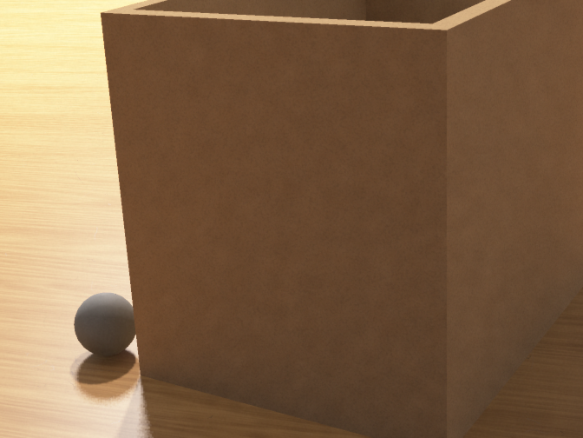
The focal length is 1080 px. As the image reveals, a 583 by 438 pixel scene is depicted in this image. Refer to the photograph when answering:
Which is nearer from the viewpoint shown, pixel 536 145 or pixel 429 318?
pixel 429 318

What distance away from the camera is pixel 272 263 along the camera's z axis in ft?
1.878

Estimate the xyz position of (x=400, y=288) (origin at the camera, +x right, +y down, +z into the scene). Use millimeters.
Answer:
(54, 34, 536)

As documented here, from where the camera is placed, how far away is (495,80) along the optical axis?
0.541 m

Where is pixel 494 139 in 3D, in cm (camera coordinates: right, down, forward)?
(10.4, -4.1, 55.1)

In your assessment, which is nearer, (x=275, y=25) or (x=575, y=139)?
(x=275, y=25)

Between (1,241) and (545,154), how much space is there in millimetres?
466

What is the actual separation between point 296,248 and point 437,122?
0.110 m

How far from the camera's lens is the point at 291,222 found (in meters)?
0.557

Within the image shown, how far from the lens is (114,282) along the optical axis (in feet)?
2.595

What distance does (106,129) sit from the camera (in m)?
1.199

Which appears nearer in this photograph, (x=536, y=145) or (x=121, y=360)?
(x=536, y=145)

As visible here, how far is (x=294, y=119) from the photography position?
0.535 meters

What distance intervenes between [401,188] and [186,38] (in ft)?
0.451

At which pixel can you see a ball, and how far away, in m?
(105, 323), 0.658 m

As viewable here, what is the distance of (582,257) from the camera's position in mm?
732

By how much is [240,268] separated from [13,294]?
0.263m

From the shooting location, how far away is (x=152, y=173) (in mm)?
595
